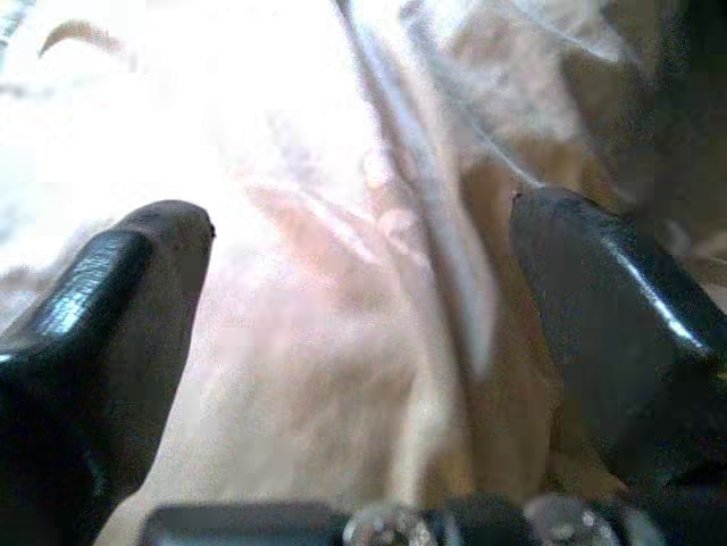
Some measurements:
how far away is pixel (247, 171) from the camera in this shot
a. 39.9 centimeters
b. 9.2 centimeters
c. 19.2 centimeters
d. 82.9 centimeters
c.
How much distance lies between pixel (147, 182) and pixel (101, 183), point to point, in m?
0.025 meters
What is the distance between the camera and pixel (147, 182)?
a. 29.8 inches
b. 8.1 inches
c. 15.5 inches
b.
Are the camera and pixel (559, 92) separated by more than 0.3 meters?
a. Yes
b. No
b.
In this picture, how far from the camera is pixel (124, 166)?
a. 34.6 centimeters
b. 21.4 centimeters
b.
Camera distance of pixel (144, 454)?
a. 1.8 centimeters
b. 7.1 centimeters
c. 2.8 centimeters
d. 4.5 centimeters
b.
